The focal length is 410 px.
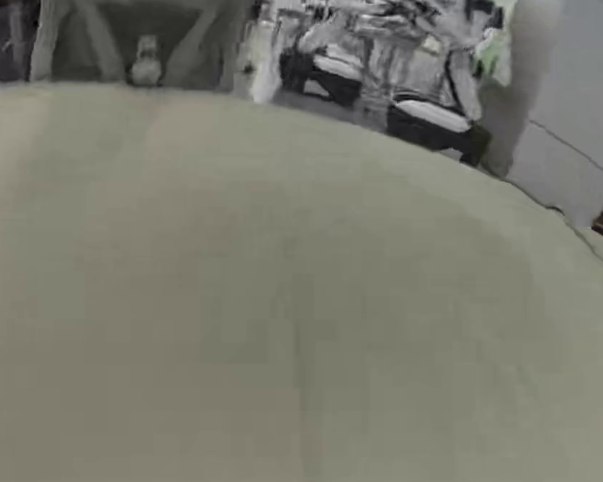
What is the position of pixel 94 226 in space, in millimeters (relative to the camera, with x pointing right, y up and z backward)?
(-162, 18, -301)

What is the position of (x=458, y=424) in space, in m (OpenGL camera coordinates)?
(0.109, -0.109, -0.243)

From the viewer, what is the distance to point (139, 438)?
0.537 ft

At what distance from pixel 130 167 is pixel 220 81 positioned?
0.586 m

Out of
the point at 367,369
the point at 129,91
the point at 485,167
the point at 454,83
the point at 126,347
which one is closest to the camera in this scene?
the point at 126,347

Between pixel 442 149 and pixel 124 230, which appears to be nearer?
pixel 124 230

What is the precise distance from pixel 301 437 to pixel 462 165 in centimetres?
81.9

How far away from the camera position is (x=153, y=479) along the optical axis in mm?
149

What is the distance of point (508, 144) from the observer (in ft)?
9.812

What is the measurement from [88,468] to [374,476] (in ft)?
0.476

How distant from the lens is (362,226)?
431 millimetres

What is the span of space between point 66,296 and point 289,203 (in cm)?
24.9

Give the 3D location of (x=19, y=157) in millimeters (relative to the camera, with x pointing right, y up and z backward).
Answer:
(-298, 115, -385)

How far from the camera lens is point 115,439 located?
0.519 ft

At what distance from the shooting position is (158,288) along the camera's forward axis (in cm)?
26.0

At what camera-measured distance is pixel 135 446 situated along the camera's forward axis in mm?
160

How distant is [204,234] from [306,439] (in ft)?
0.630

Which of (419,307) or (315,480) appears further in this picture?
(419,307)

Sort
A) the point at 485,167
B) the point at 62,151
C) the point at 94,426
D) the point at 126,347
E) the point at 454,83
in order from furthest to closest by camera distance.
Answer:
the point at 485,167, the point at 454,83, the point at 62,151, the point at 126,347, the point at 94,426

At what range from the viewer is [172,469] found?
15.6 centimetres

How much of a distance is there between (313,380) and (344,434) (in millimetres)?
39

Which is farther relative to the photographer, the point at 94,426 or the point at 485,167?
the point at 485,167

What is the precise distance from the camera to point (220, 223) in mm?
353
